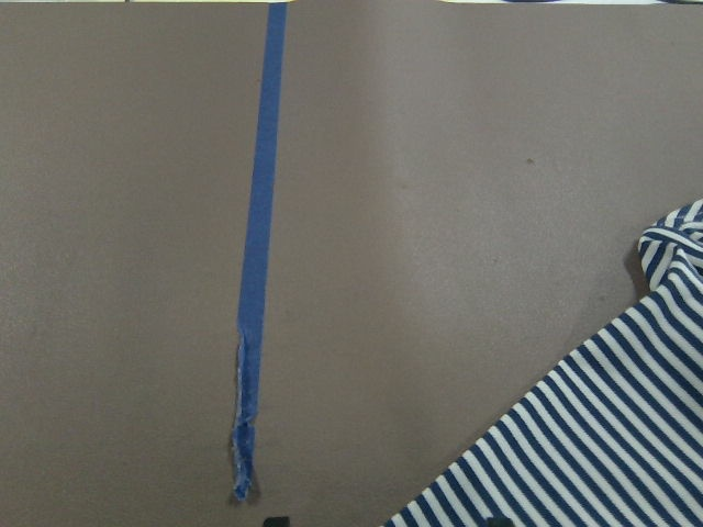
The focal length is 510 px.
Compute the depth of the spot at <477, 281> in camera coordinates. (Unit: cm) 20.3
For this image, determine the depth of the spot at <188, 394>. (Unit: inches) 7.1
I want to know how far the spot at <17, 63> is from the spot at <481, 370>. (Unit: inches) 10.9
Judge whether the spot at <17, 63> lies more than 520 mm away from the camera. No.
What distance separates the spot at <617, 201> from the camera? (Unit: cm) 22.4
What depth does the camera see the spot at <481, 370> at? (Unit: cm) 18.6
